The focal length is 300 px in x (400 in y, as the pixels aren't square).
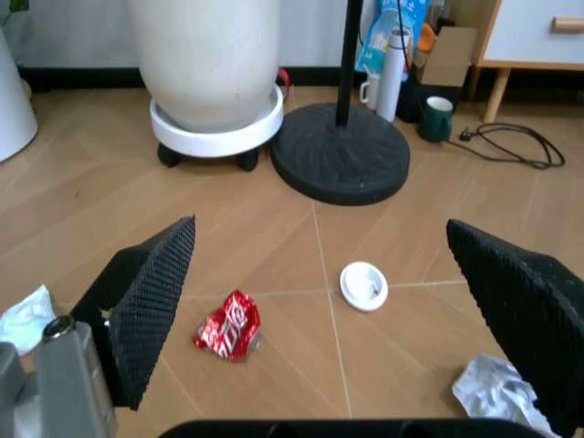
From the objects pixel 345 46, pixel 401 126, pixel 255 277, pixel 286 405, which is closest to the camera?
pixel 286 405

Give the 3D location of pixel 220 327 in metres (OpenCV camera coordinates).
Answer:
(-0.115, 0.134, 0.492)

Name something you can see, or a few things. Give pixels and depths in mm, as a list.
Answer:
- red wrapper [228, 335]: 490 mm
- white disc [365, 284]: 586 mm

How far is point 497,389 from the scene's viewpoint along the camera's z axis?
403 mm

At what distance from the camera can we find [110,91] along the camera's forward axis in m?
1.169

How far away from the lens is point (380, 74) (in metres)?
1.035

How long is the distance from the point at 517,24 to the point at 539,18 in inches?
2.50

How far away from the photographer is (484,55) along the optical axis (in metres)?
0.925

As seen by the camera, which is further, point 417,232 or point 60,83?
point 60,83

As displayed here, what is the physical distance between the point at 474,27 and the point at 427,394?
35.80 inches

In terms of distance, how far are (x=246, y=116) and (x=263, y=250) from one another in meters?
0.289

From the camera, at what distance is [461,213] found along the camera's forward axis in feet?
2.485

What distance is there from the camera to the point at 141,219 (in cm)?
71.1

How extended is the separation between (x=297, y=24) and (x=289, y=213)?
69.5 cm

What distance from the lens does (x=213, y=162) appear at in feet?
2.848

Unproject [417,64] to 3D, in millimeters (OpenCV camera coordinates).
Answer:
(442, -402, 1002)

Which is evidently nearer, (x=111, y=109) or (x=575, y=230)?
(x=575, y=230)

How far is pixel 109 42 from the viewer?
1.123 meters
